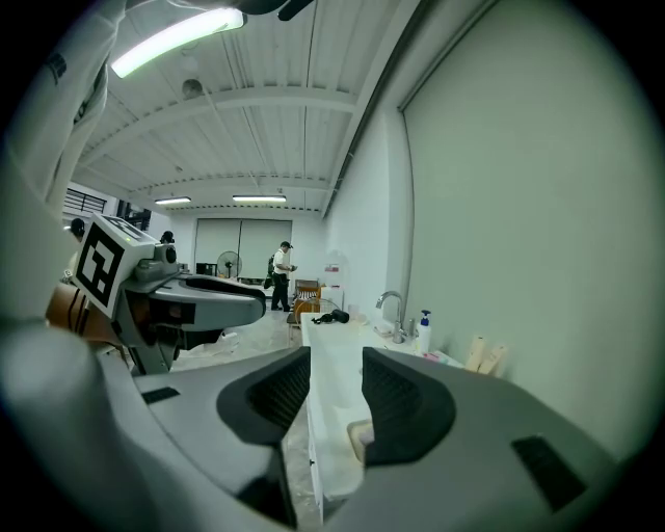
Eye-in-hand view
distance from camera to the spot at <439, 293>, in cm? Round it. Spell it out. Seventy-two centimetres
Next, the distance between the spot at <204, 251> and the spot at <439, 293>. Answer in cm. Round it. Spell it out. Five hundred seventy-one centimetres
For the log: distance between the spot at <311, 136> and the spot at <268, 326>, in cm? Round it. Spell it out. Three hundred eighteen centimetres
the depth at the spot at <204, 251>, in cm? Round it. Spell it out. Four hundred seven centimetres
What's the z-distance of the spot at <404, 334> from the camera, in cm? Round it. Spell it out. Sixty-six centimetres
